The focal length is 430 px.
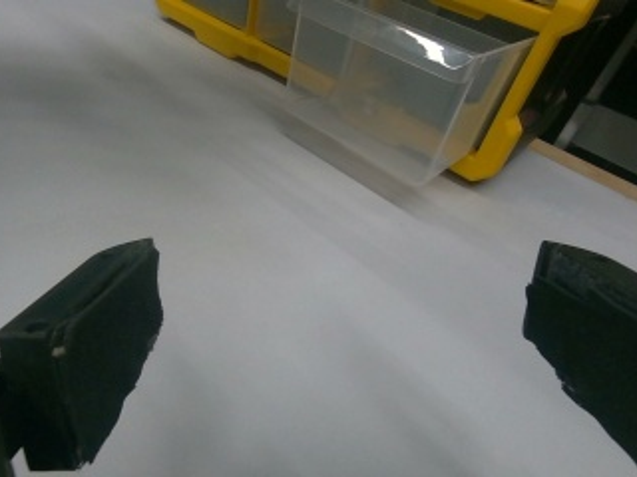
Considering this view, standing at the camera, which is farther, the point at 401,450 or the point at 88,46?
the point at 88,46

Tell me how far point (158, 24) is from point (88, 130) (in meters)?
0.23

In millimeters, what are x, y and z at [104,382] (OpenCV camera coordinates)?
(-35, 23, 68)

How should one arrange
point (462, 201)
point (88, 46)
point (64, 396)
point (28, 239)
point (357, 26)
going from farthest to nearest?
point (88, 46) → point (462, 201) → point (357, 26) → point (28, 239) → point (64, 396)

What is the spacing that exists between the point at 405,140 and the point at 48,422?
0.23 m

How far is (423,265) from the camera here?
0.799ft

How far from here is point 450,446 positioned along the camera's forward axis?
0.541 ft

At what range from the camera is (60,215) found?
0.21m

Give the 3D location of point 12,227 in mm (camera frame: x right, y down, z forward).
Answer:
(-143, -5, 194)

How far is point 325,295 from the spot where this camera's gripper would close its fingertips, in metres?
0.10

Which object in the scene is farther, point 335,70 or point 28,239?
point 335,70

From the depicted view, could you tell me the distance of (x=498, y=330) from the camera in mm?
218

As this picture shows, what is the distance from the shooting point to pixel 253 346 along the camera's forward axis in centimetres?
17.8

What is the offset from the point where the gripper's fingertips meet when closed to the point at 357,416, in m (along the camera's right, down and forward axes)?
(0.011, 0.059, 0.052)

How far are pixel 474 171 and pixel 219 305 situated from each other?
20.9cm

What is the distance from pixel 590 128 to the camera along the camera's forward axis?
1489 millimetres

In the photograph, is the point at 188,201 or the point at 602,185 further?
the point at 602,185

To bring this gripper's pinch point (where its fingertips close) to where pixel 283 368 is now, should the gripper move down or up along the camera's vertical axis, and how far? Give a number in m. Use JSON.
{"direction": "down", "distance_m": 0.044}

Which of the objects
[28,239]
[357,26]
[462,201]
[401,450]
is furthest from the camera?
[462,201]

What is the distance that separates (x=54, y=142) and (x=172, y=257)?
0.12 meters

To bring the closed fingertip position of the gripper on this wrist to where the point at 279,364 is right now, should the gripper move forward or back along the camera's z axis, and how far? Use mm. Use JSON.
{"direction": "forward", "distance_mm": 61}

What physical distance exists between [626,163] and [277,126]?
1.57 metres

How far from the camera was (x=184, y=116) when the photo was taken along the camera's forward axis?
310mm

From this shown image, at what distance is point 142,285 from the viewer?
0.259 feet

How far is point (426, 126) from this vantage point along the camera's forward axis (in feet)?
0.80

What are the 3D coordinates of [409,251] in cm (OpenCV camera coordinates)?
(5.1, 0.7, 25.0)

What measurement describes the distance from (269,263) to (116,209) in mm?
85
